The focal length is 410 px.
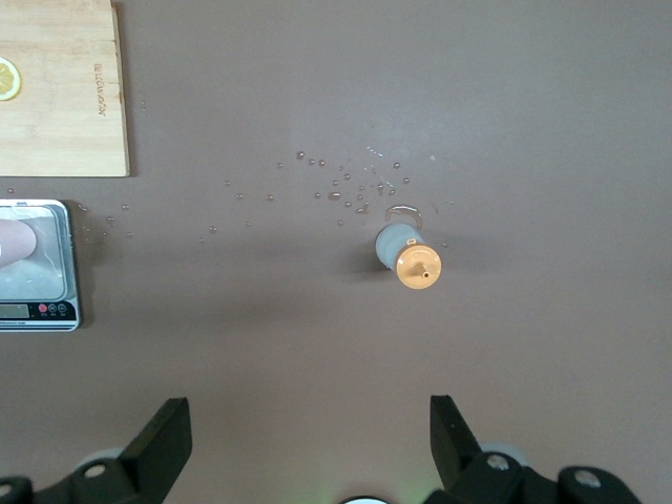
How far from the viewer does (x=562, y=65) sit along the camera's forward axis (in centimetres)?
58.7

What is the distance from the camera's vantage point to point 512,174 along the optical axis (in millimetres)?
615

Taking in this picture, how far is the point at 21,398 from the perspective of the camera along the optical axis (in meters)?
0.67

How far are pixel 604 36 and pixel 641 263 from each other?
34.9 centimetres

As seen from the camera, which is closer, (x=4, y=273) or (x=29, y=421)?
(x=4, y=273)

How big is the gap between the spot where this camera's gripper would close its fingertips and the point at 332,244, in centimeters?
47.3

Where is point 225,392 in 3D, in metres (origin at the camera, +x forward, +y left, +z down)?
(0.674, 0.188, 0.231)

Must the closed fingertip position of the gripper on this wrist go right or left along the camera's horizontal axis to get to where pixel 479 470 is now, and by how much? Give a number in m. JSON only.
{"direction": "right", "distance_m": 0.046}

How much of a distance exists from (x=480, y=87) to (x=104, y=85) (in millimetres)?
539

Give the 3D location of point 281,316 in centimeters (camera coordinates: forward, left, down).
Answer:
(65.1, 9.0, 10.1)

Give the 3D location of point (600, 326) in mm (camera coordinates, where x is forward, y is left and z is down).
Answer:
(661, -430, 119)

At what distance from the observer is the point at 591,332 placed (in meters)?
0.66

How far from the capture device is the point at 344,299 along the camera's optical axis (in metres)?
0.65

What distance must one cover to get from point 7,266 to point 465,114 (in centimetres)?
71.0

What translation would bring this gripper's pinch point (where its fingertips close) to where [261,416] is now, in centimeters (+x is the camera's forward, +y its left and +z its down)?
(51.8, 11.8, 21.4)

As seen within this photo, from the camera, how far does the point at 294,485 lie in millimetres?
707

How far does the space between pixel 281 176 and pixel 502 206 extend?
340mm

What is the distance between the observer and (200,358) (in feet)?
2.17

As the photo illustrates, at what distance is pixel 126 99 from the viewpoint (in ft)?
1.93

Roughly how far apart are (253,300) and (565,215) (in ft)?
1.66

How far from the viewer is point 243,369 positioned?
66.6 centimetres

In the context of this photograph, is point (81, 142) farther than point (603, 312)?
No

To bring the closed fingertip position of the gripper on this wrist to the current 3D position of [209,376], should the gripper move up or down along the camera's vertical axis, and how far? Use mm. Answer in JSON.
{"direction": "down", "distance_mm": 143}

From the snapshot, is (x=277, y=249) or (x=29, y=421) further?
(x=29, y=421)

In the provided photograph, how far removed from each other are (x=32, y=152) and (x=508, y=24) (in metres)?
0.71
